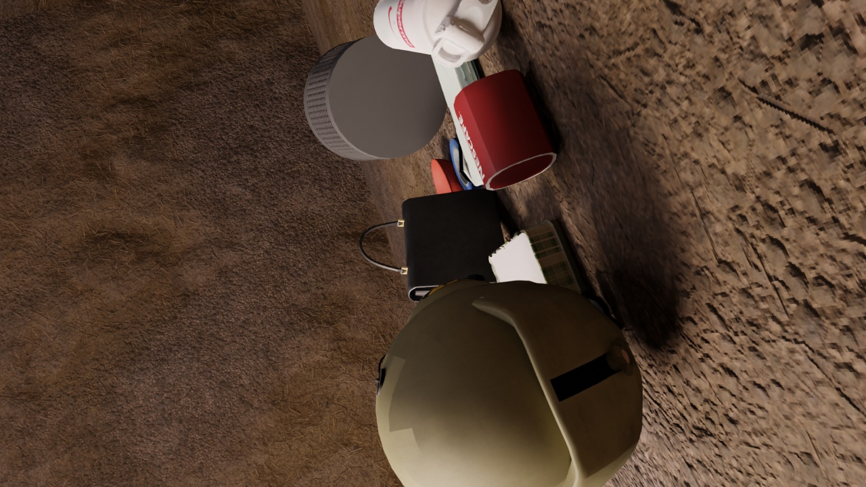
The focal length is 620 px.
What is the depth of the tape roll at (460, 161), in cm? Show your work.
Opposite edges: (449, 140), (473, 189)
Real size ≈ 8.8 cm
Apparent size = √((473 - 449)² + (189 - 140)²) = 55 px
Distance = focal length × real size / apparent size = 620 × 8.8 / 55 = 99.2 cm
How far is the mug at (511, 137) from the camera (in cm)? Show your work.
Opposite edges: (480, 78), (524, 180)
Real size ≈ 12.1 cm
Apparent size = √((524 - 480)² + (180 - 78)²) = 111 px
Distance = focal length × real size / apparent size = 620 × 12.1 / 111 = 67.6 cm
